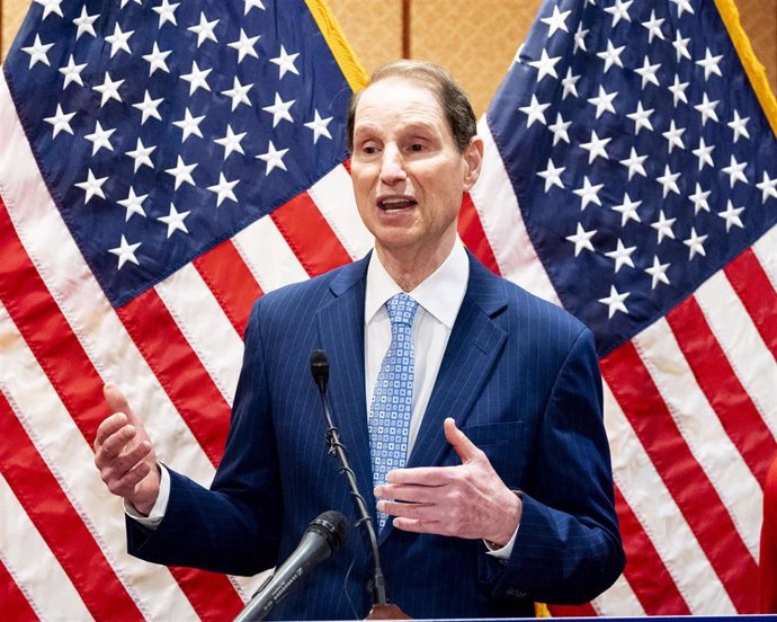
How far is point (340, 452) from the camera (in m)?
3.174
